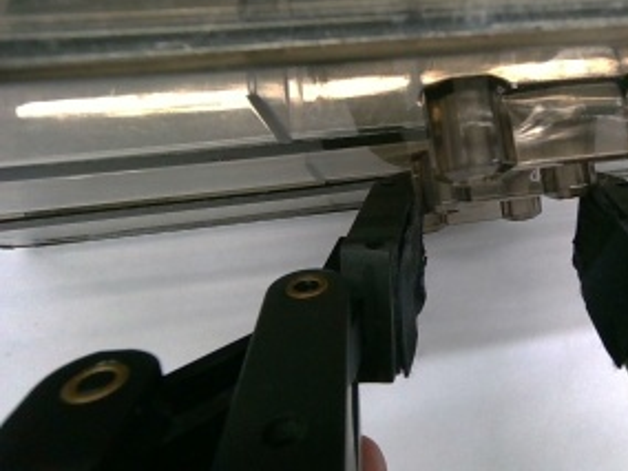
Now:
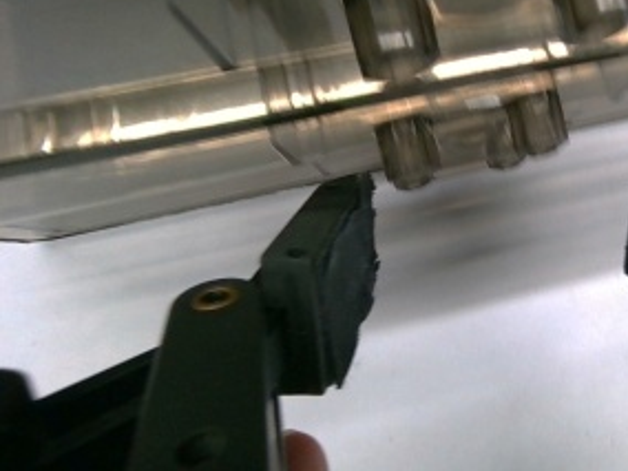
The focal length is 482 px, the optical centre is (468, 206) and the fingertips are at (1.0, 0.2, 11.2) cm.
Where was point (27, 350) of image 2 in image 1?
[3, 360]
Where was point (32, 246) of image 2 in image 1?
[14, 252]
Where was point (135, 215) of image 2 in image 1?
[135, 228]
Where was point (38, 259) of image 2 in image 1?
[19, 265]
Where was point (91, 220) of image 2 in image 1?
[87, 229]
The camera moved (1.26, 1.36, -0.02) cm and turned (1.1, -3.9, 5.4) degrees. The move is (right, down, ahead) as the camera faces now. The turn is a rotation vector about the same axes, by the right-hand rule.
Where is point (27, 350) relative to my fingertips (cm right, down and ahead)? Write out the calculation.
In image 1: (3, 360)
Lens distortion: small
Without the rotation = (3, 360) rotated by (-1.1, 3.9, -5.4) degrees = (75, 400)
Parallax in y = 400 - 350 = 50 px
Pixels from centre = 400 - 206 = 194 px
Depth = (focal length * move down - pixels from centre * move ahead) / parallax = (482 * 1.36 - 194 * (-0.02)) / 50 = (655.52 - (-3.88)) / 50 = 659.4 / 50 = 13.2 cm
Right of the camera = (x - centre x) * depth / focal length = (27 - 468) * 13.2 / 482 = -12.1 cm
Down from the camera = (y - centre y) * depth / focal length = (350 - 206) * 13.2 / 482 = 3.9 cm
From the fingertips = (right, down, depth) - fingertips = (-12.1, 3.9, 13.2) - (1.0, 0.2, 11.2) = (-13.1, 3.7, 2.0) cm
Would the fingertips close on that exact spot? no
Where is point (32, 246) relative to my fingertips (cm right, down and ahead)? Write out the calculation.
In image 1: (14, 252)
Lens distortion: small
Without the rotation = (14, 252) rotated by (-1.1, 3.9, -5.4) degrees = (77, 297)
Parallax in y = 297 - 246 = 51 px
Pixels from centre = 297 - 206 = 91 px
Depth = (focal length * move down - pixels from centre * move ahead) / parallax = (482 * 1.36 - 91 * (-0.02)) / 51 = (655.52 - (-1.82)) / 51 = 657.34 / 51 = 12.9 cm
Right of the camera = (x - centre x) * depth / focal length = (32 - 468) * 12.9 / 482 = -11.7 cm
Down from the camera = (y - centre y) * depth / focal length = (246 - 206) * 12.9 / 482 = 1.1 cm
From the fingertips = (right, down, depth) - fingertips = (-11.7, 1.1, 12.9) - (1.0, 0.2, 11.2) = (-12.7, 0.9, 1.7) cm
Would the fingertips close on that exact spot? no
